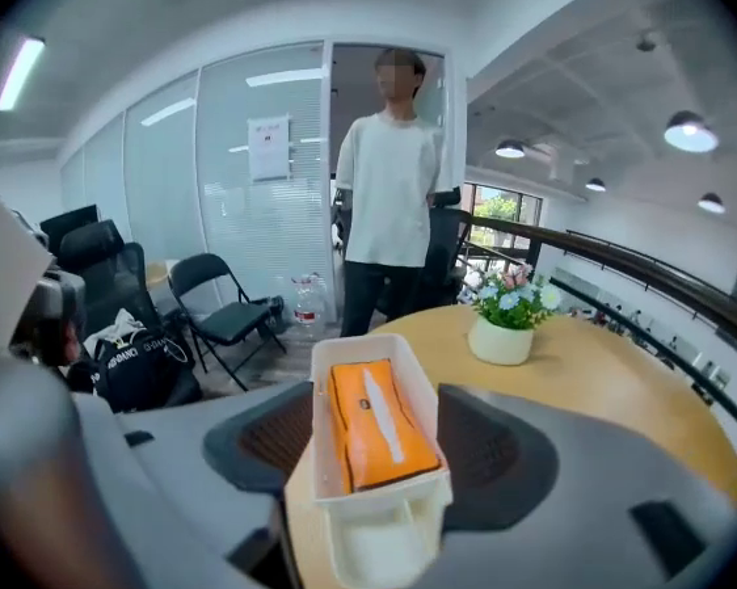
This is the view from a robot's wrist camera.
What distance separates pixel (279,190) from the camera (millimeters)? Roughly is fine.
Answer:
Around 1179 mm
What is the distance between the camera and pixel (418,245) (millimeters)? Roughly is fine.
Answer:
Around 736 mm
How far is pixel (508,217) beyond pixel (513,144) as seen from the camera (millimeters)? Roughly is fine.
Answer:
Around 1786 mm
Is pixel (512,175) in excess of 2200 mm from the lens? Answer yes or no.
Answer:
Yes
